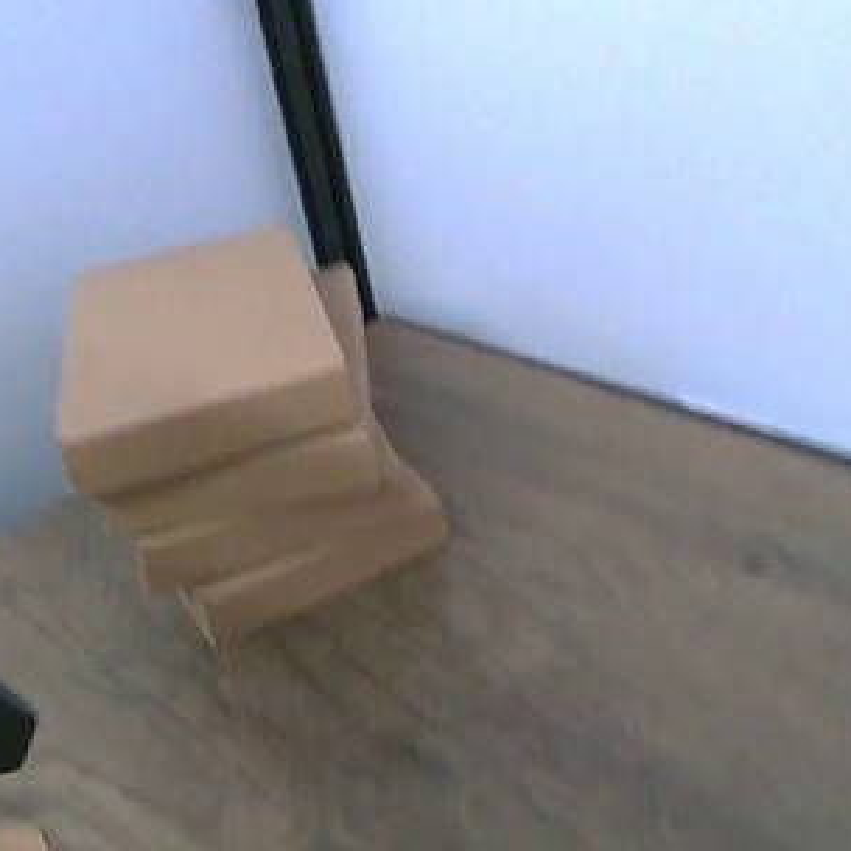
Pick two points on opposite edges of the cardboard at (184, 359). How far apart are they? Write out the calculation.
Real size ≈ 13.0 cm
Edge pixels: (60, 395), (326, 319)
Size in the image = √((326 - 60)² + (395 - 319)²) = 277 px
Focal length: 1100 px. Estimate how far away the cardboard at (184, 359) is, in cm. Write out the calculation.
Depth = focal length · real size / size in the image = 1100 · 13.0 / 277 = 51.6 cm
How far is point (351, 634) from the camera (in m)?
0.537
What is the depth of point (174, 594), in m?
0.590
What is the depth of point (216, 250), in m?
0.627
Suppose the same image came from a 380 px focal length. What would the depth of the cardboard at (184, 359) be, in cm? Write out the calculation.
Depth = focal length · real size / size in the image = 380 · 13.0 / 277 = 17.8 cm
